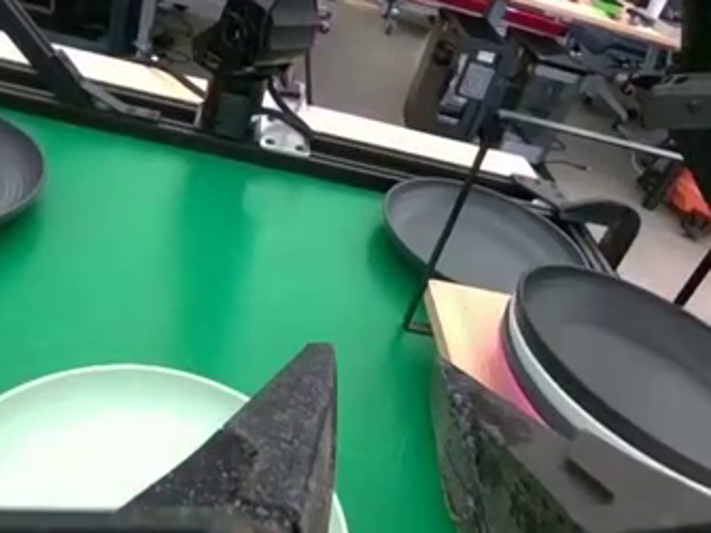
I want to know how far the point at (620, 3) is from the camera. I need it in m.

The estimated depth of the point at (620, 3) from the camera is 3.09 m.

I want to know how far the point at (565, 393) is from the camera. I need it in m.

The estimated depth of the point at (565, 393) from the camera is 0.37 m.

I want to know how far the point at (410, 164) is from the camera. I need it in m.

The estimated depth of the point at (410, 164) from the camera is 0.72 m.

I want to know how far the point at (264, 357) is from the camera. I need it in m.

The estimated depth of the point at (264, 357) from the camera is 0.44 m.

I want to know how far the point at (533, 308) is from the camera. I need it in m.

The estimated depth of the point at (533, 308) from the camera is 0.42 m.

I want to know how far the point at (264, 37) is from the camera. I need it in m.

The estimated depth of the point at (264, 37) from the camera is 0.59 m.

